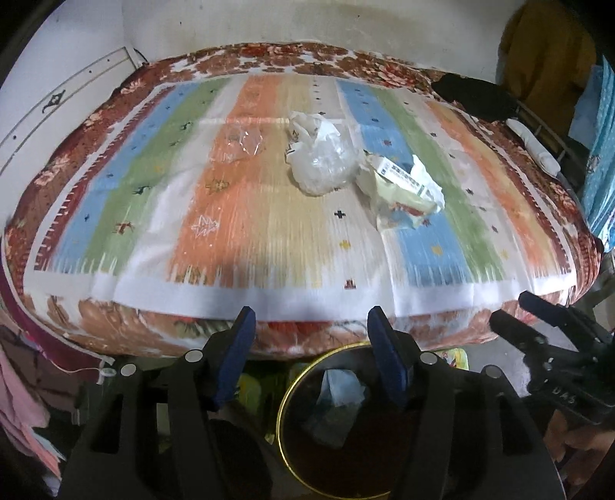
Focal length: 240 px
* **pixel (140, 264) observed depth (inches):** 10.3
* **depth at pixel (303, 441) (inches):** 14.1
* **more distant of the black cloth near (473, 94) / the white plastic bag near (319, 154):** black cloth
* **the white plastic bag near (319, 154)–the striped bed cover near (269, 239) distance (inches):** 5.6
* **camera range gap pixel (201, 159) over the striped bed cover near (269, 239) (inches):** 3.2
